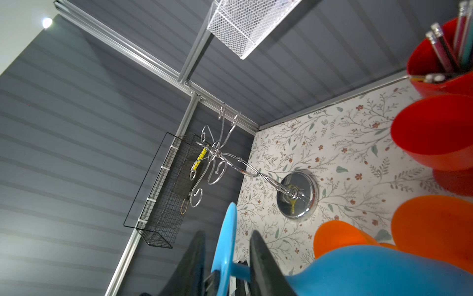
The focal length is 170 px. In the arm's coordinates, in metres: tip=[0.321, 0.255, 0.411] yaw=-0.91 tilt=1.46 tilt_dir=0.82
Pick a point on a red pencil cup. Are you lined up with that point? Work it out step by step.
Red pencil cup: at (424, 64)
Spot straight below the gripper: (316, 268)
Offset right in the picture ≈ 0.215 m
Offset up in the picture ≈ 0.255 m
Picture right, in the arm's axes = (cos(yaw), sin(yaw)) = (cos(-0.91), sin(-0.91)) = (0.614, -0.790)
Picture up, in the arm's axes = (-sin(yaw), cos(yaw)) = (0.790, 0.614)
Move = offset right × picture right + offset up × picture up = 0.215 × (0.614, -0.790) + 0.255 × (0.790, 0.614) = (0.333, -0.013) m
Goal = tip + move = (0.321, 0.255) + (0.333, -0.013) = (0.654, 0.242) m
Length of the move = √(0.333² + (-0.013)²) = 0.333 m
Lined up (within 0.02 m)? 0.333 ≥ 0.02, so no
